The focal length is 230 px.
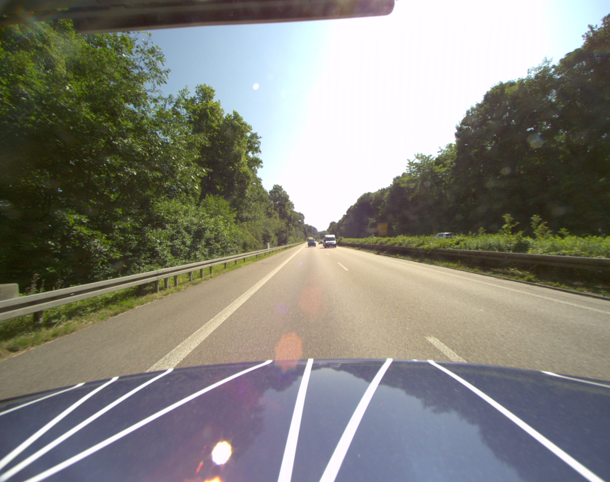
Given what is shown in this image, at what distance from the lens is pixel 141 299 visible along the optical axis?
23.3 feet

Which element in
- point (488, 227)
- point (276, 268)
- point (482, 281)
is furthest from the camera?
point (488, 227)

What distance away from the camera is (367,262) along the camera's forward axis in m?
15.9

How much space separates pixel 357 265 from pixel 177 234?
33.6 feet

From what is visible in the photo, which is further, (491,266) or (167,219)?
(167,219)

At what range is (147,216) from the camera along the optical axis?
440 inches

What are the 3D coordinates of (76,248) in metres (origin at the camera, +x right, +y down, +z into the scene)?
(-6.88, 0.24, 7.22)

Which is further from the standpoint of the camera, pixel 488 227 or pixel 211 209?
pixel 488 227

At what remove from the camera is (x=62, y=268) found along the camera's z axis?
6988 mm

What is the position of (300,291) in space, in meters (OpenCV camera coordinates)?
(-0.15, 1.65, 7.56)

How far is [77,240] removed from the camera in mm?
7036

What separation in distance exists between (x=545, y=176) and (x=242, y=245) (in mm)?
35377

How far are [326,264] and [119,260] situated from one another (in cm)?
1078

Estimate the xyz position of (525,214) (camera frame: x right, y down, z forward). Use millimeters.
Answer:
(24285, -2918, 25072)

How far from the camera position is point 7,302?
517cm

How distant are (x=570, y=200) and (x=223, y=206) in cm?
3059

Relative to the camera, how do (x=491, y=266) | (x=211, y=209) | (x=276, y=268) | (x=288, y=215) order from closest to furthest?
(x=491, y=266) < (x=276, y=268) < (x=211, y=209) < (x=288, y=215)

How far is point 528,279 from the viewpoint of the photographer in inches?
285

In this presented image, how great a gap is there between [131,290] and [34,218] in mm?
4122

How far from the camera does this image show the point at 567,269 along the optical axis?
19.9ft

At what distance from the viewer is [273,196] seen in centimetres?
7763

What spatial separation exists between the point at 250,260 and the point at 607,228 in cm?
2892

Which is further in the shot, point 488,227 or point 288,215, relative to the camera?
point 288,215
